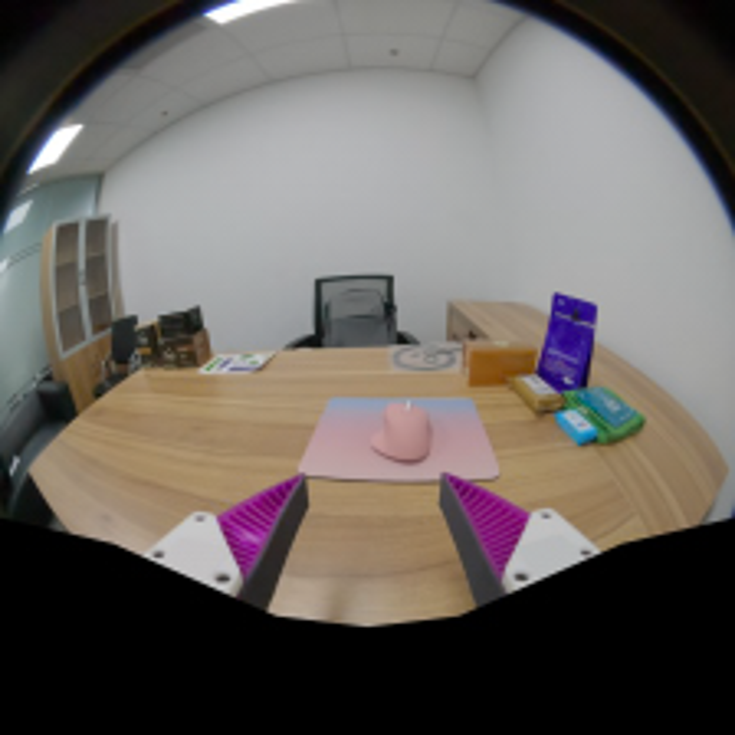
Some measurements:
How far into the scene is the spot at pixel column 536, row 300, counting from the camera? about 4.3ft
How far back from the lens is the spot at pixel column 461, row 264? about 5.7ft
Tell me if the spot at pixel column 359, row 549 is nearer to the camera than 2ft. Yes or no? yes
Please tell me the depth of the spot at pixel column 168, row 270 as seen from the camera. about 6.0ft
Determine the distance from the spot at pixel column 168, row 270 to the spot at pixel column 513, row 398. about 8.1ft
